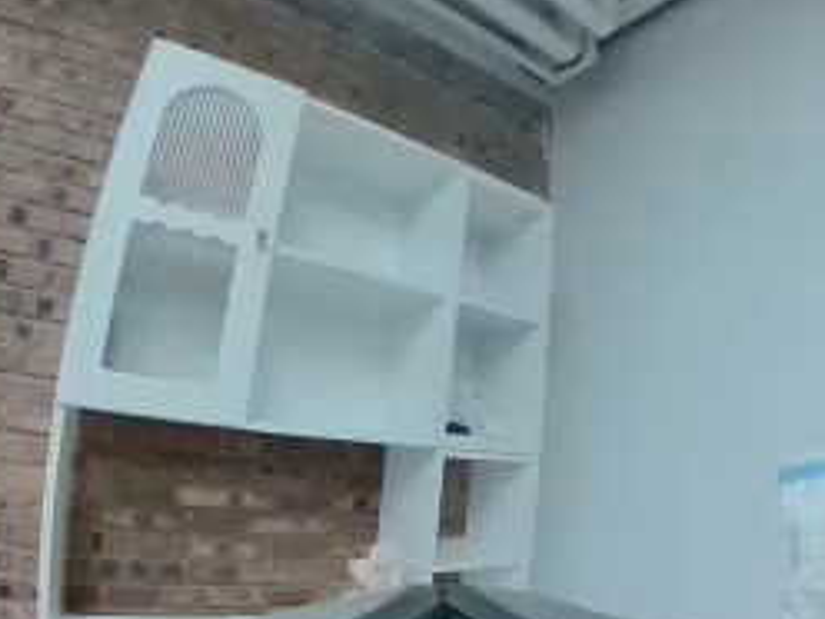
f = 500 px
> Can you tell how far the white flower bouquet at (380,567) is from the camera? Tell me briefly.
Estimated at 93.1 cm.
